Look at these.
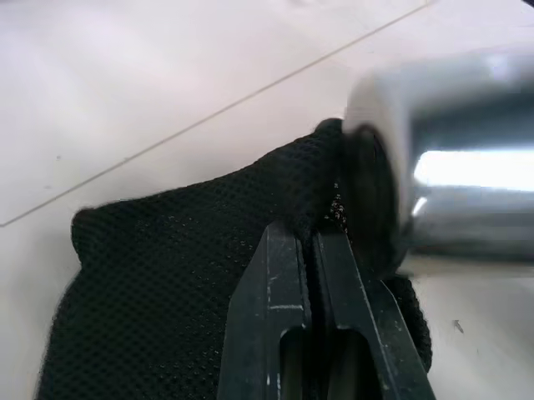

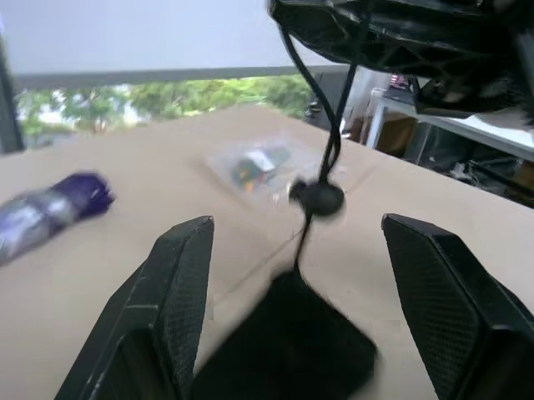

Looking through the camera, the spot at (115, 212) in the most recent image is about 39.0 cm away.
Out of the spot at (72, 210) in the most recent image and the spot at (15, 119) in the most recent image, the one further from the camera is the spot at (15, 119) in the most recent image.
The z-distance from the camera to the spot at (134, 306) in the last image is 6.1 cm.
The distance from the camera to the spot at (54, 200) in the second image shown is 33.9 cm.
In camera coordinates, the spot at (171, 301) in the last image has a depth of 6.4 cm.
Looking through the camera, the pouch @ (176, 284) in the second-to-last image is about 11.2 cm away.
